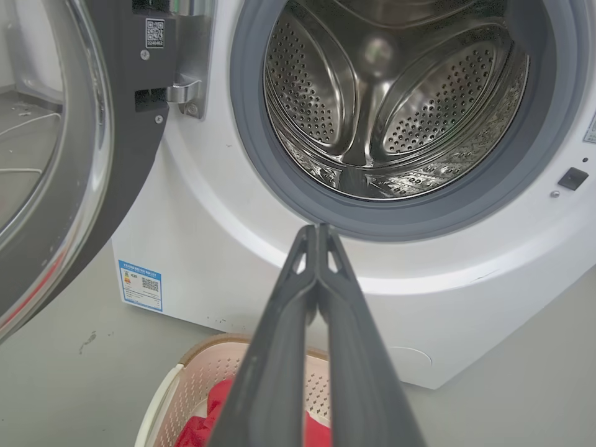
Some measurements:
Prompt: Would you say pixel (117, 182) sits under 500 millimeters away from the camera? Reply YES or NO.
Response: YES

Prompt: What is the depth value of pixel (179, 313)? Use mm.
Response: 561 millimeters

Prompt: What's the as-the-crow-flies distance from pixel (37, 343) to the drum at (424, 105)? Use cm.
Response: 84.3 centimeters

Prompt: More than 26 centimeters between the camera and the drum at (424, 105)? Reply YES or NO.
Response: YES

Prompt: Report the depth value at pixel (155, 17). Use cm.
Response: 23.2 centimeters

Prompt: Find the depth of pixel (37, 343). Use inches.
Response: 20.6 inches

